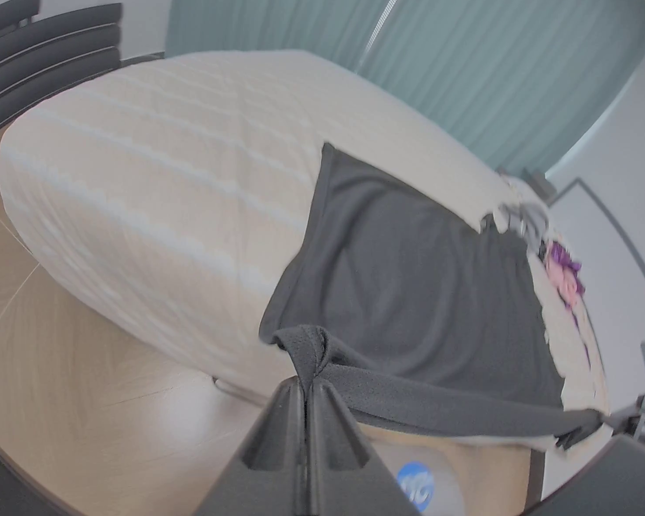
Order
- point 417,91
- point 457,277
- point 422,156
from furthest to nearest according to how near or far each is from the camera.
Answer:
point 417,91, point 422,156, point 457,277

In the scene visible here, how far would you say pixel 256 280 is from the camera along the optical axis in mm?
185

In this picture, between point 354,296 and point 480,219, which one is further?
point 480,219

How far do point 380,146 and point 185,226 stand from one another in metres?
0.436

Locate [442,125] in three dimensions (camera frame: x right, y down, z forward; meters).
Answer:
(0.889, -0.973, 1.435)

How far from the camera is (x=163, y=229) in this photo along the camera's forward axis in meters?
0.170

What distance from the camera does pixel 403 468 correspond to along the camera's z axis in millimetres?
275

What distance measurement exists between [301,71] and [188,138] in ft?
2.151

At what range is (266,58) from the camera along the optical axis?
62.3 centimetres

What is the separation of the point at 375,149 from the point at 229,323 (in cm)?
42.4

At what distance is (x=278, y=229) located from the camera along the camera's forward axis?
21.8 centimetres

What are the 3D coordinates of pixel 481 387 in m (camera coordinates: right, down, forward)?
(0.194, 0.152, 0.218)

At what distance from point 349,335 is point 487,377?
21.0 centimetres

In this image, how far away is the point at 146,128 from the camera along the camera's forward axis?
214 mm

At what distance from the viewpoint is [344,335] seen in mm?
174

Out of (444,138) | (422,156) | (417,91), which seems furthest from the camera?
(417,91)

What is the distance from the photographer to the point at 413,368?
0.187 meters

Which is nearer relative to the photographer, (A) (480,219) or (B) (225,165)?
(B) (225,165)

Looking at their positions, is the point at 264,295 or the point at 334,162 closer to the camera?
the point at 264,295

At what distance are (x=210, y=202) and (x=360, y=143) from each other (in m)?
0.338

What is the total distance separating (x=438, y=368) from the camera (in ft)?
0.657

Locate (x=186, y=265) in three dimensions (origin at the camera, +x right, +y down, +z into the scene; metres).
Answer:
(-0.115, 0.006, 0.173)
